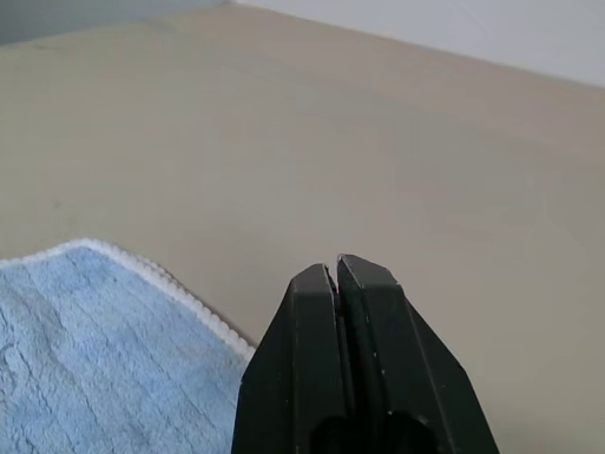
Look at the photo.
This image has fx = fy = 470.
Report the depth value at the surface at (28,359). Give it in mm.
204 millimetres
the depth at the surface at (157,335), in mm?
218 millimetres
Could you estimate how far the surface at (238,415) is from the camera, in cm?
6.0 centimetres
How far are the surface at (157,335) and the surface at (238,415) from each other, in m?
0.171 metres
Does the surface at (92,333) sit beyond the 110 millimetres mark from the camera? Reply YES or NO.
YES
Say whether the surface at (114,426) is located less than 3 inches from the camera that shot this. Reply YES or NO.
NO
